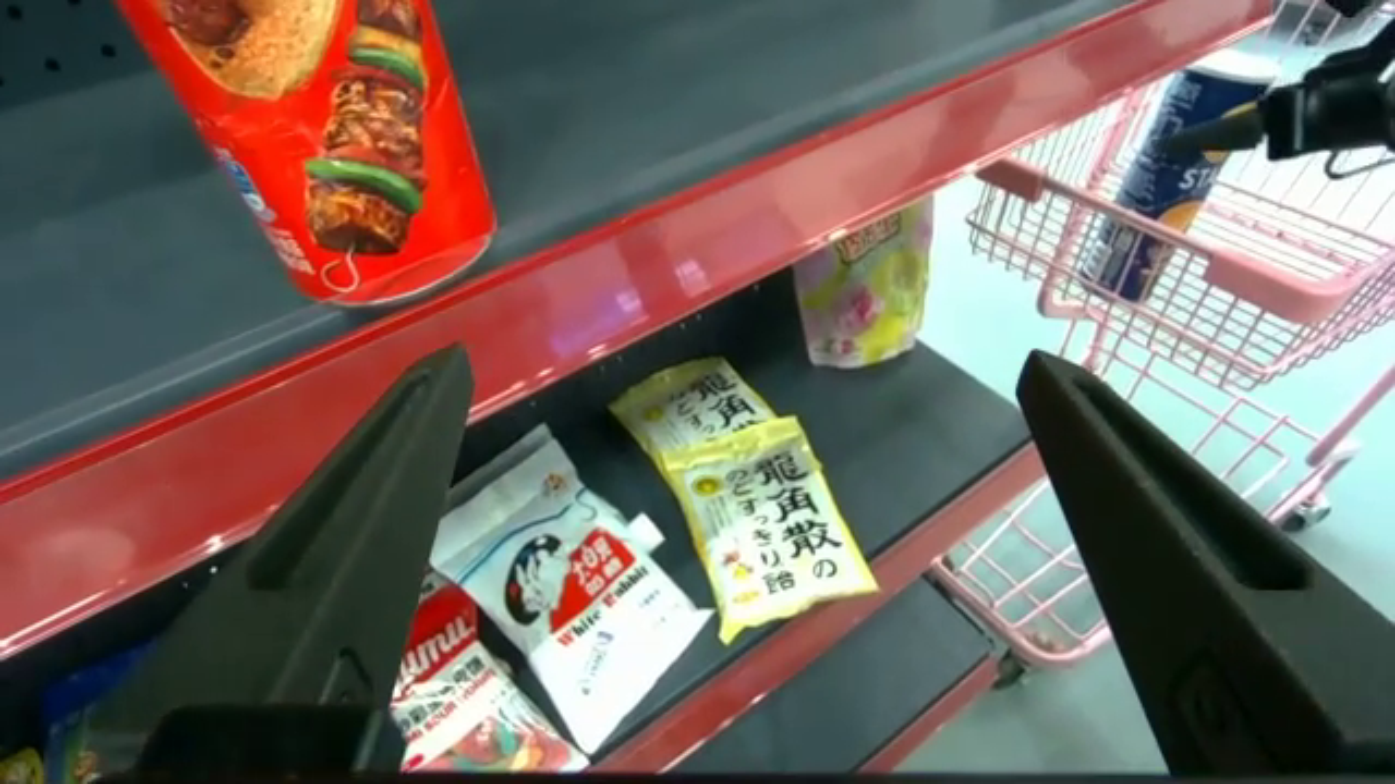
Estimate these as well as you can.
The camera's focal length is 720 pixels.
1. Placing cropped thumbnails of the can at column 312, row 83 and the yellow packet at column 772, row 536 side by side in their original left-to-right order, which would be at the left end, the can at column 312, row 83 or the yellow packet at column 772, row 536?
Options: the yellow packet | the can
the can
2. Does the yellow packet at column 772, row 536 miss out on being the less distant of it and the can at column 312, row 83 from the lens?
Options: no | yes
yes
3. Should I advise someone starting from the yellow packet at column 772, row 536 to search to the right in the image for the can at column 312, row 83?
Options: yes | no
no
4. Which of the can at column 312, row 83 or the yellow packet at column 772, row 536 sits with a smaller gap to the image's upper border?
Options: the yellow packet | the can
the can
